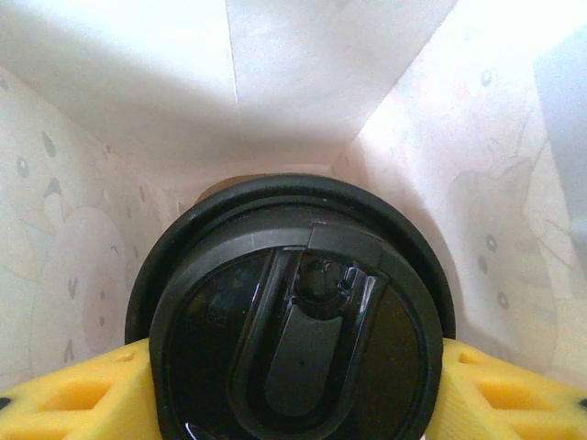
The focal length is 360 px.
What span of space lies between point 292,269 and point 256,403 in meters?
0.032

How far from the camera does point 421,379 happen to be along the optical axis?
0.082m

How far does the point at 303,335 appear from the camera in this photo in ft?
0.255

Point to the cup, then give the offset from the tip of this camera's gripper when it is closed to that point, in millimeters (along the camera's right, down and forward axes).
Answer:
(293, 303), offset (0, -18, -16)

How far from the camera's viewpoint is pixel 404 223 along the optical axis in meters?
0.090

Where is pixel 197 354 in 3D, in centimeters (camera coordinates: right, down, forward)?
(-2.1, 2.9, 7.9)

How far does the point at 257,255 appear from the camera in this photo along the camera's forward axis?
0.076 m

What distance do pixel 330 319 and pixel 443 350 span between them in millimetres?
29

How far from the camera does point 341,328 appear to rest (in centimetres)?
7.9

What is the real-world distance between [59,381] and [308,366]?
0.050 m

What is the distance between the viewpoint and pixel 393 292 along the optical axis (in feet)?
0.257

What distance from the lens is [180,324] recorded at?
7.9cm

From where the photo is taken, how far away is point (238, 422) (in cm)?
8.1

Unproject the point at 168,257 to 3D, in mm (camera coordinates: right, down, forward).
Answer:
(-32, 9, 92)
